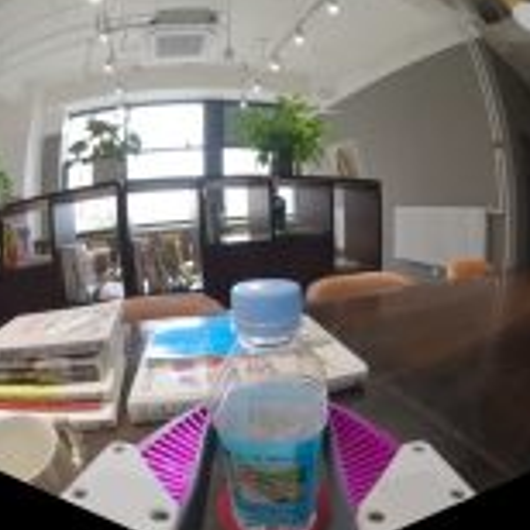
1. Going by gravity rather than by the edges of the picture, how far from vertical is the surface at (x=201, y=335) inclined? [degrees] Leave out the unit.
89
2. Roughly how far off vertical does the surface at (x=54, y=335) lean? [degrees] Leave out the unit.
90
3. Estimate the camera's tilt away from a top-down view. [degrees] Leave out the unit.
81
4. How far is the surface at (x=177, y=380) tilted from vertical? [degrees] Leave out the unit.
89
